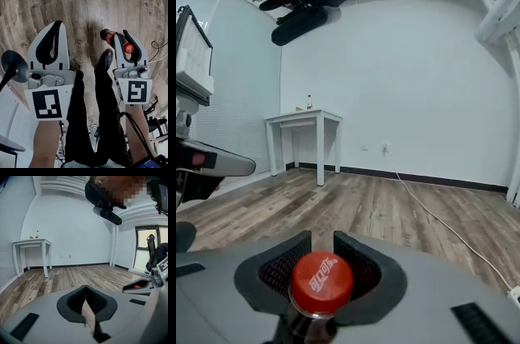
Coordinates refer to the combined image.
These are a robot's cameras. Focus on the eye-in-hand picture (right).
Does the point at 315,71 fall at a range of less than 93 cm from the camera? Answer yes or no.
no
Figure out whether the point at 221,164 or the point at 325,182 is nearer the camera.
point at 221,164
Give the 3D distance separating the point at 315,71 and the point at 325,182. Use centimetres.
156.2
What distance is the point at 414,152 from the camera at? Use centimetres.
146.7
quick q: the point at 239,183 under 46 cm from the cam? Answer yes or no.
no
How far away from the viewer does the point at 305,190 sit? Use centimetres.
113.0
